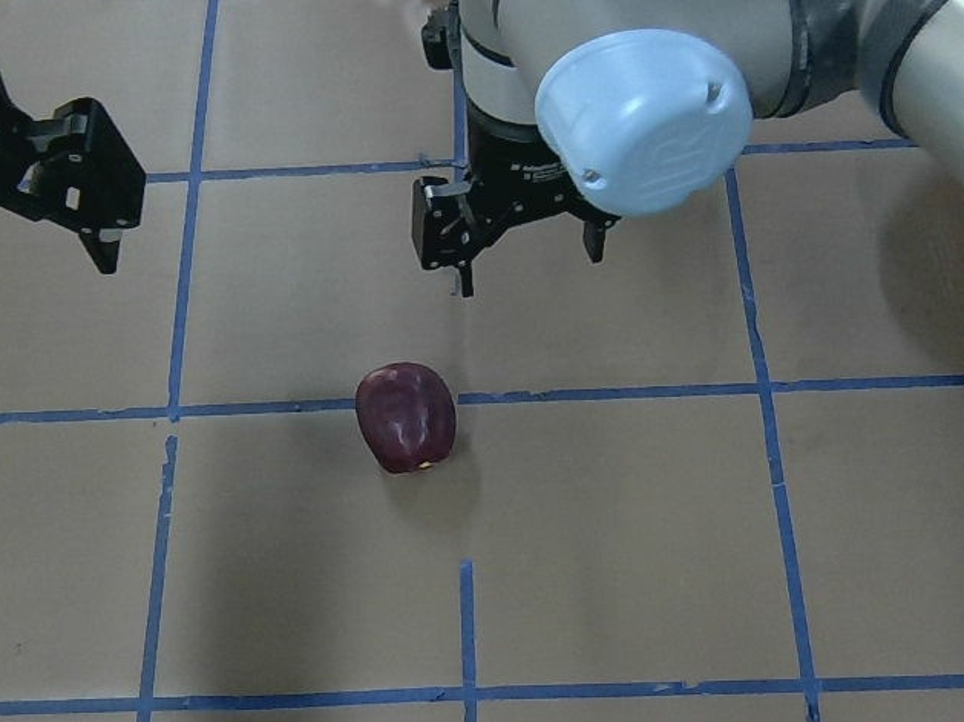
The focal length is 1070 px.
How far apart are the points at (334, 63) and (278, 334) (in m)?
0.302
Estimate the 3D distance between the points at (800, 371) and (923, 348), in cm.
10.2
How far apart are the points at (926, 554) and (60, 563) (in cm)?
66.7
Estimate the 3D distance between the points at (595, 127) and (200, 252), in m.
0.611
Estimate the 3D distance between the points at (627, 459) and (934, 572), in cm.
24.1
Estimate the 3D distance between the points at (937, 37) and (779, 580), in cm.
49.2
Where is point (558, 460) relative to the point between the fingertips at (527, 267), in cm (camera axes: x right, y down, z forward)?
3.5, 13.8, 12.5
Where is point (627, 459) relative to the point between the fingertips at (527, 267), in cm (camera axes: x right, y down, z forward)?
9.0, 13.6, 12.2
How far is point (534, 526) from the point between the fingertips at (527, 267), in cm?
21.4
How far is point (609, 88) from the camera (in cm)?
40.9
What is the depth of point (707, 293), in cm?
90.9
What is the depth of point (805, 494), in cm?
83.4
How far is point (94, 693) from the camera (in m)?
0.801
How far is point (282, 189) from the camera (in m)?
0.984
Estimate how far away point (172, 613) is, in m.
0.823
